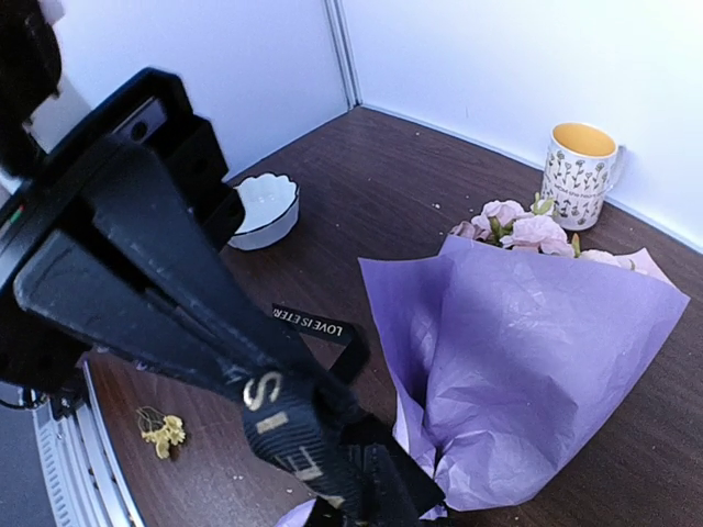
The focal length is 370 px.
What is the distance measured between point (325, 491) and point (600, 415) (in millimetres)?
222

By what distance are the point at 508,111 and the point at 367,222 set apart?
30.3cm

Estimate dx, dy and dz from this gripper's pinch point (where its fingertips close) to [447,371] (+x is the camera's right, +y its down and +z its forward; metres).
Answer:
(0.058, 0.018, 0.142)

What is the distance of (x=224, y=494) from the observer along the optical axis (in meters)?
0.291

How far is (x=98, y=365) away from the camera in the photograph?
1.371 ft

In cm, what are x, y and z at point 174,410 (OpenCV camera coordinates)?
(-20.5, 16.7, 36.1)

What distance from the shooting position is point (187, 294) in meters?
0.068

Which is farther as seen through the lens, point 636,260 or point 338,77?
point 338,77

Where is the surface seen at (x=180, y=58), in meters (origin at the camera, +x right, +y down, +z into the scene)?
(-0.309, -0.355, 0.537)

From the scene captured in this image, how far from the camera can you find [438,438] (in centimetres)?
24.3

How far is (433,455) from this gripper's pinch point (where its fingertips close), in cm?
17.5

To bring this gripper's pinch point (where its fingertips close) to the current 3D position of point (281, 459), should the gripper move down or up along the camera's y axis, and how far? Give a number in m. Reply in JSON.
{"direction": "up", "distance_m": 0.017}

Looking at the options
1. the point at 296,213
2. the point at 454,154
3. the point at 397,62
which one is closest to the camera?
the point at 296,213

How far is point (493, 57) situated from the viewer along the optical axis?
50.0 centimetres

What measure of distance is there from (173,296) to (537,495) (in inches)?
12.70

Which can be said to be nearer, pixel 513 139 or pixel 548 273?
pixel 548 273

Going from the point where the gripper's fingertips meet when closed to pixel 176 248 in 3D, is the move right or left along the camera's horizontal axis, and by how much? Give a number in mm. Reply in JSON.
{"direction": "left", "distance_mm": 39}

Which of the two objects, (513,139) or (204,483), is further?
(513,139)

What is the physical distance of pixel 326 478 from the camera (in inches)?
2.50

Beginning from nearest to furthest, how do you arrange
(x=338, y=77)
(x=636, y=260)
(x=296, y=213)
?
1. (x=636, y=260)
2. (x=296, y=213)
3. (x=338, y=77)

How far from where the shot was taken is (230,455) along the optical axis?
1.048 ft

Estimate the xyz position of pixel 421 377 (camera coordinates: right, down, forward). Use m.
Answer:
(0.047, 0.085, 0.261)

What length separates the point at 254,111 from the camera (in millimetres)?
690

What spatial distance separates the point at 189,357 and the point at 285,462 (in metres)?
0.028

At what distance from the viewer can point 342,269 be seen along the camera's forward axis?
46.2 centimetres

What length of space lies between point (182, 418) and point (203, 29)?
61.8 centimetres

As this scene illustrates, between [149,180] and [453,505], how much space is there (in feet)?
0.865
